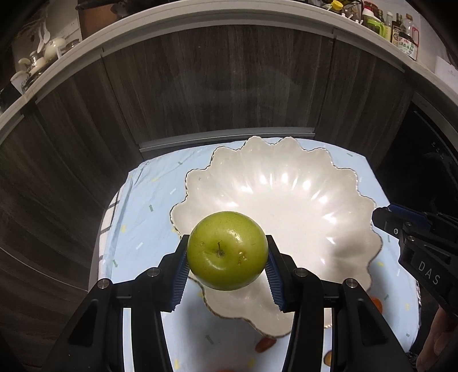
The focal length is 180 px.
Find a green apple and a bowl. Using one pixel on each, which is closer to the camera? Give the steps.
Green apple: pixel (227, 254), depth ≈ 8.5 cm
Bowl: pixel (286, 206), depth ≈ 27.8 cm
Depths: 8.5 < 27.8
Closer: green apple
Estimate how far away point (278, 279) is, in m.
0.072
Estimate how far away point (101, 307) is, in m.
0.045
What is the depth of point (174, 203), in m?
0.298
